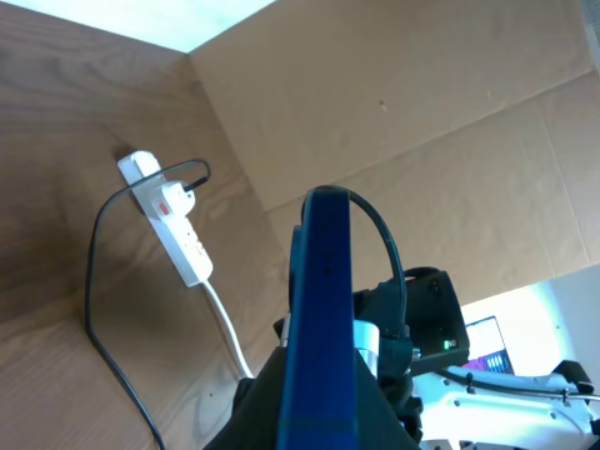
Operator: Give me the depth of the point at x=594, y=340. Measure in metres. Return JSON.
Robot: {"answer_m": 3.582}
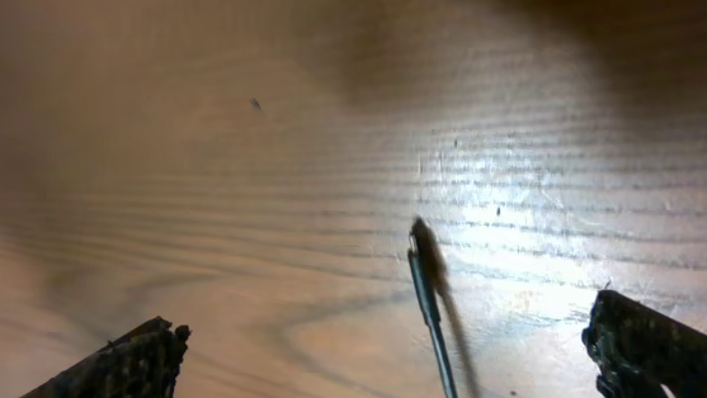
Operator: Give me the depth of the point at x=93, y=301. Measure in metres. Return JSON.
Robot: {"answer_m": 0.287}
